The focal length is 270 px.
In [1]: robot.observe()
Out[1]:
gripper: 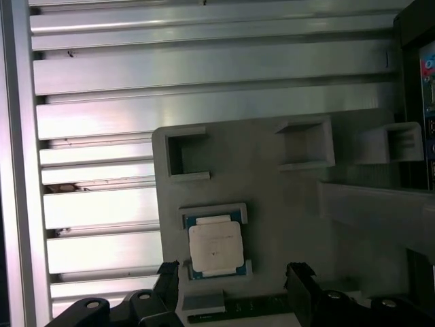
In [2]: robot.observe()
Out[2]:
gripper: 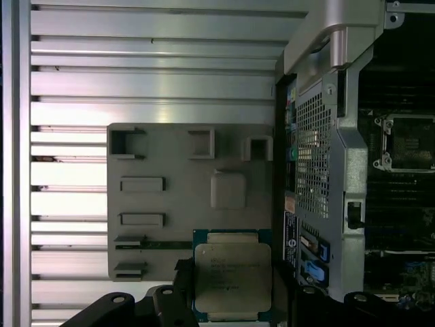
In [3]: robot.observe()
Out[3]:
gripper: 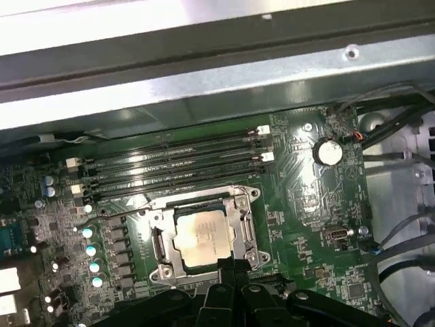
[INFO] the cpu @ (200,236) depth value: 0.219 m
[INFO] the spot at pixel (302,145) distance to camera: 0.226 m
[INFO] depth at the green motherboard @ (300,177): 0.228 m
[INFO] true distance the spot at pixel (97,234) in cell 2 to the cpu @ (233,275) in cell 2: 0.275 m
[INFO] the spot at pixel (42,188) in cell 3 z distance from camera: 0.222 m
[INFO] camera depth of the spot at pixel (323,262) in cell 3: 0.232 m
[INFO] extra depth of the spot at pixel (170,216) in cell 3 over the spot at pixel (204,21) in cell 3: 0.146 m
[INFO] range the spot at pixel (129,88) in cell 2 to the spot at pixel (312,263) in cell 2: 0.299 m
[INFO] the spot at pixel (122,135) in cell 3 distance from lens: 0.218 m
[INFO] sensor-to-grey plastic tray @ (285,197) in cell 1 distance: 0.236 m
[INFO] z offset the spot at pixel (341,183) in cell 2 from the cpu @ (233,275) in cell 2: 0.055 m
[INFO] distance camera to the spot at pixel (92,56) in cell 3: 0.071 m
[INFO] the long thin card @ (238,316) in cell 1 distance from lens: 0.212 m
